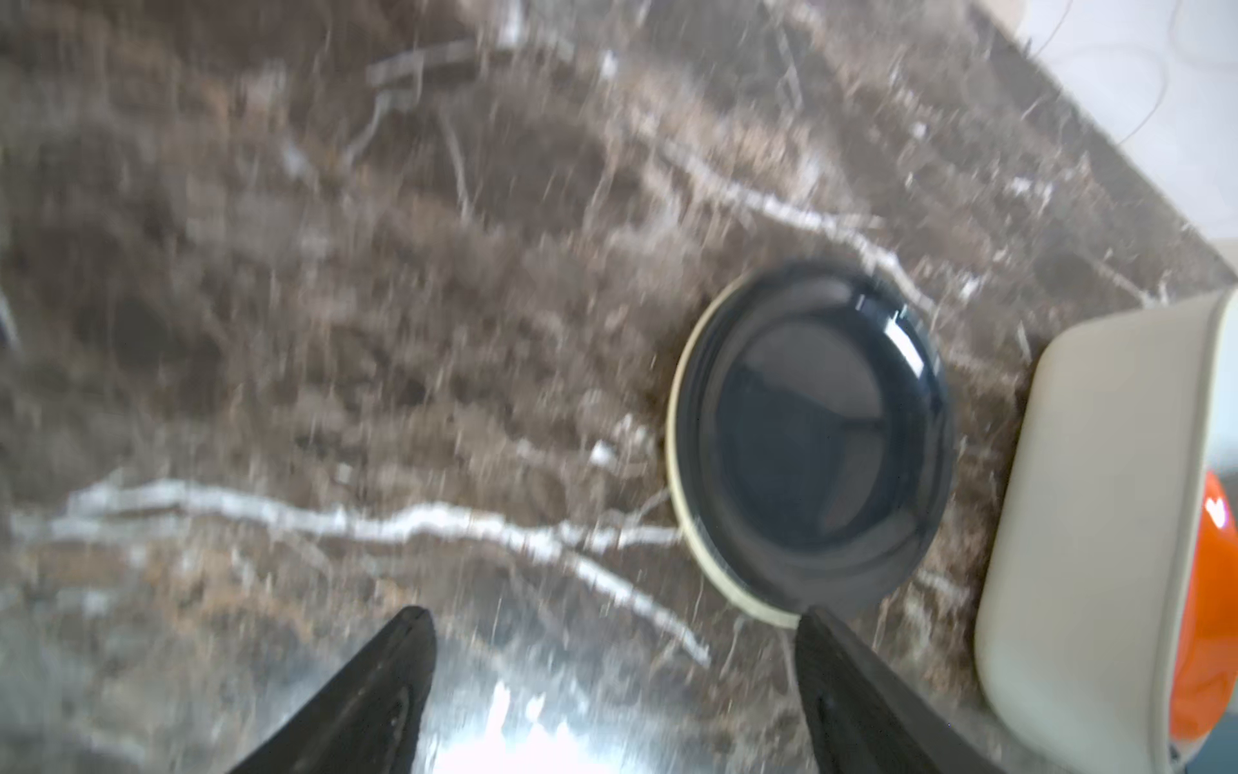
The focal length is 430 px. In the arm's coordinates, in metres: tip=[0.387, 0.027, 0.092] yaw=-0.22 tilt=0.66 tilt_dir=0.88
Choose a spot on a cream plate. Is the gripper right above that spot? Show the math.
Cream plate: at (675, 414)
Spot straight below the gripper: (540, 548)
Offset right in the image ≈ 0.048 m
Offset up in the image ≈ 0.050 m
Image right, in the arm's axes = (cos(yaw), sin(yaw)) = (cos(-0.22), sin(-0.22)) = (0.976, -0.218)
Image up, in the arm's axes = (-sin(yaw), cos(yaw)) = (0.218, 0.976)
Move = offset right · image right + offset up · image up = 0.048 · (0.976, -0.218) + 0.050 · (0.218, 0.976) = (0.058, 0.038) m
Target = tip + move = (0.387, 0.027) + (0.058, 0.038) = (0.445, 0.065) m
Length of the move = √(0.058² + 0.038²) = 0.069 m
Lined up (within 0.02 m)? 0.069 ≥ 0.02, so no
